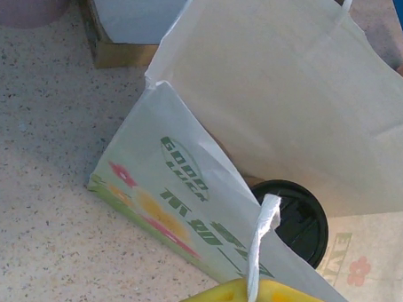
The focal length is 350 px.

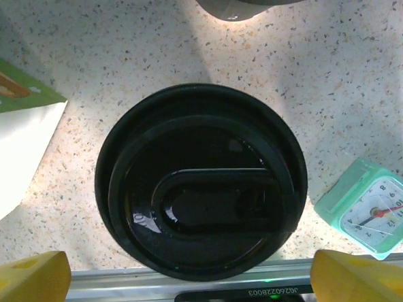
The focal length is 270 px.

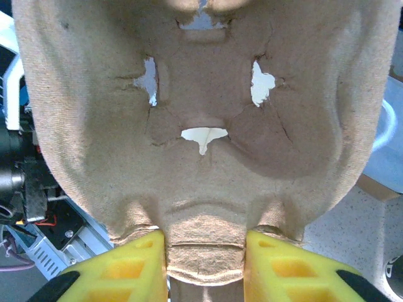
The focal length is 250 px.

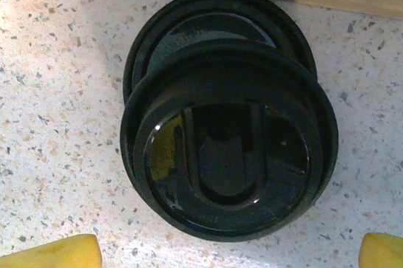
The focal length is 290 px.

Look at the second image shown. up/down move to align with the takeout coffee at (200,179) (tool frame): 2.6 centimeters up
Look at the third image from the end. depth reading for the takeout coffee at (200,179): 9.4 centimeters
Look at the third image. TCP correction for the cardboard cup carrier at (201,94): 0.2 centimeters to the left; 4.7 centimeters up
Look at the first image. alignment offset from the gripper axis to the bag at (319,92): 4.6 centimeters to the right; 1.2 centimeters up
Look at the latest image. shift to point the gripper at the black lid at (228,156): 0.0 centimeters to the left; 2.1 centimeters up
